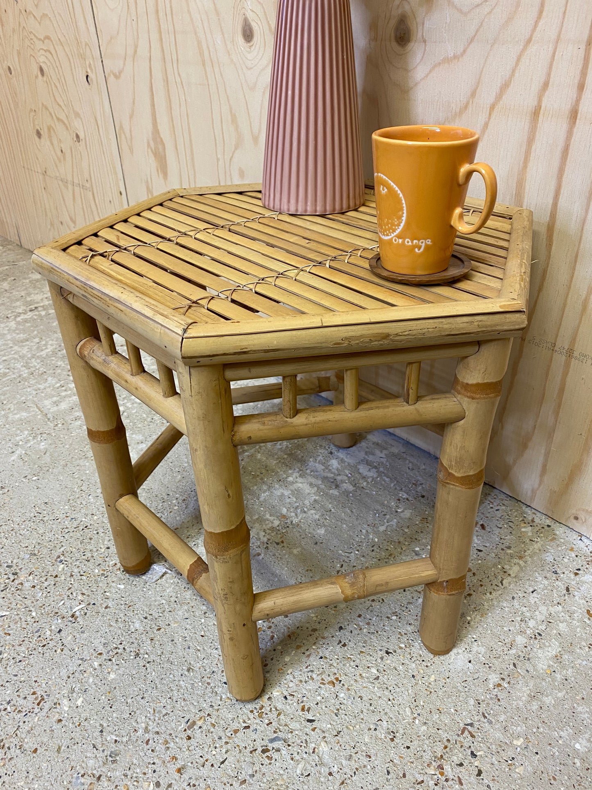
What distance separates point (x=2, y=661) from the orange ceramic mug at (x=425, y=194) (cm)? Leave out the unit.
56
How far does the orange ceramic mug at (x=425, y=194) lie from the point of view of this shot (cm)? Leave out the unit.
60
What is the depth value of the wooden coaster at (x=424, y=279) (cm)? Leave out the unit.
62
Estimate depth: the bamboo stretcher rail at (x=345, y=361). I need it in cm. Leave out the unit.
59
